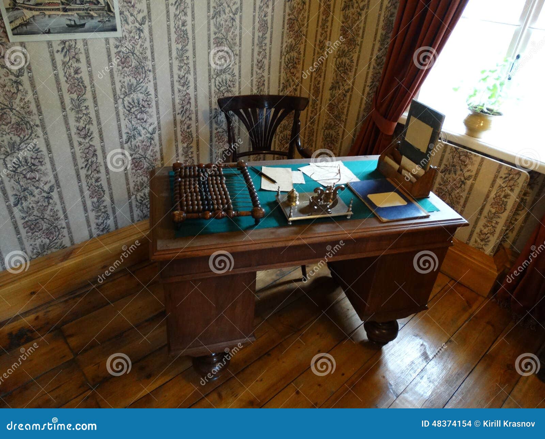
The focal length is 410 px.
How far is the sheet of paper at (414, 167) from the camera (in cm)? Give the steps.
Opposite edges: (401, 160), (423, 174)
True span ≈ 11.6 cm
Span in the image = √((423 − 401)² + (174 − 160)²) = 26 px
Depth = focal length × true span ÷ span in the image = 410 × 11.6 ÷ 26 = 182.9 cm
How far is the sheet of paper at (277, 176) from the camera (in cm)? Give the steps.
Opposite edges: (260, 180), (292, 180)
True span ≈ 14.7 cm
Span in the image = 292 − 260 = 32 px
Depth = focal length × true span ÷ span in the image = 410 × 14.7 ÷ 32 = 188.3 cm
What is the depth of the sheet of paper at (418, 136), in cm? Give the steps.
Opposite edges: (423, 122), (413, 146)
True span ≈ 11.2 cm
Span in the image = √((423 − 413)² + (146 − 122)²) = 26 px
Depth = focal length × true span ÷ span in the image = 410 × 11.2 ÷ 26 = 176.6 cm
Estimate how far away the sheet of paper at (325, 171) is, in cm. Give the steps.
Opposite edges: (298, 168), (359, 180)
True span ≈ 30.0 cm
Span in the image = √((359 − 298)² + (180 − 168)²) = 62 px
Depth = focal length × true span ÷ span in the image = 410 × 30.0 ÷ 62 = 198.4 cm
